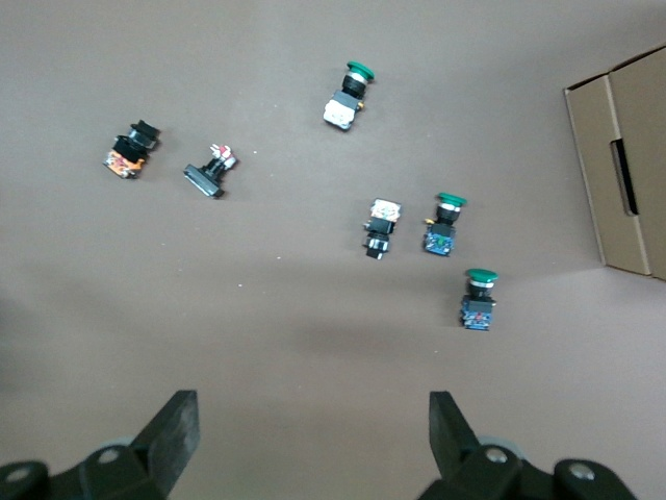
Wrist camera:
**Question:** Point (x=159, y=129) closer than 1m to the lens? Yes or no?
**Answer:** yes

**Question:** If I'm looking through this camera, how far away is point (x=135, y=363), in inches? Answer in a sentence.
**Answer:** Point (x=135, y=363) lies at roughly 23.0in from the camera.

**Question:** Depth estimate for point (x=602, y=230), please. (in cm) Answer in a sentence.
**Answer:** From where the picture was taken, point (x=602, y=230) is about 51.8cm away.

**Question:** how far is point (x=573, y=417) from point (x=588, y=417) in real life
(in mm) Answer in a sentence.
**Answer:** The straight-line distance between point (x=588, y=417) and point (x=573, y=417) is 20mm.

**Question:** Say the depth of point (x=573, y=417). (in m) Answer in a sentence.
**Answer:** Point (x=573, y=417) appears at a camera distance of 0.569m.

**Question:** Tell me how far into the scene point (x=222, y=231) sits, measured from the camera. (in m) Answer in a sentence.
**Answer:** Point (x=222, y=231) appears at a camera distance of 0.550m.

